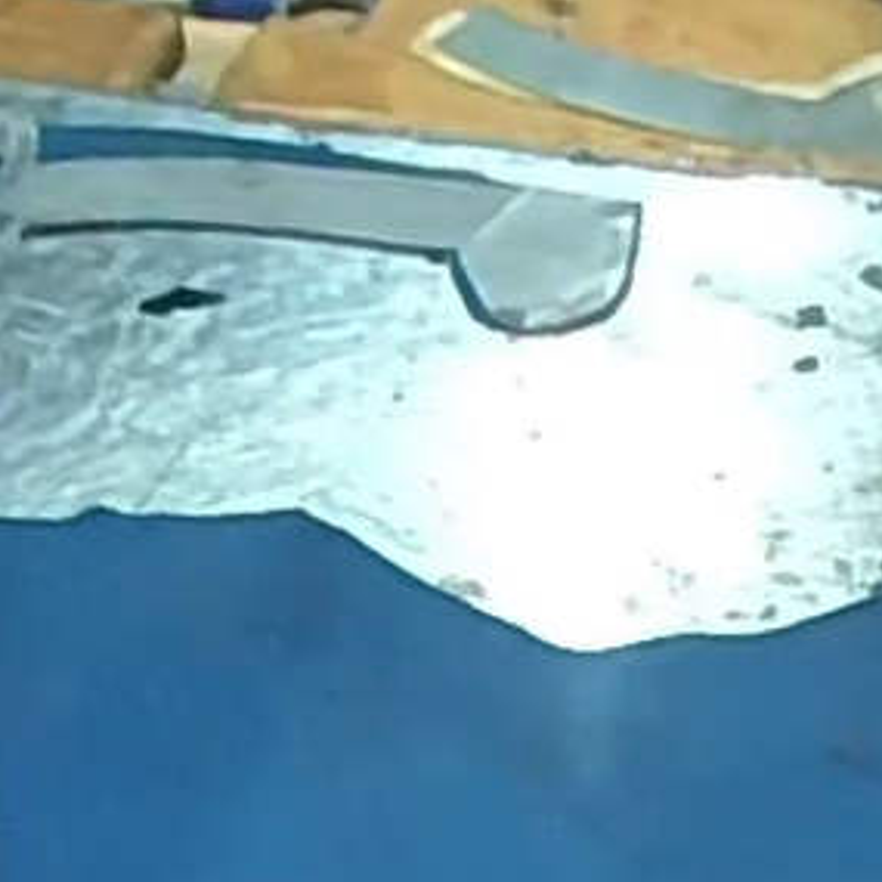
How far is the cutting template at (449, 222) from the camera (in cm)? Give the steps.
Edges: (25, 180), (632, 280)
True span ≈ 21.0 cm
Apparent span = √((632 − 25)² + (280 − 180)²) = 615 px
Focal length ≈ 2010 px
Depth = focal length × true span ÷ apparent span = 2010 × 21.0 ÷ 615 = 68.6 cm
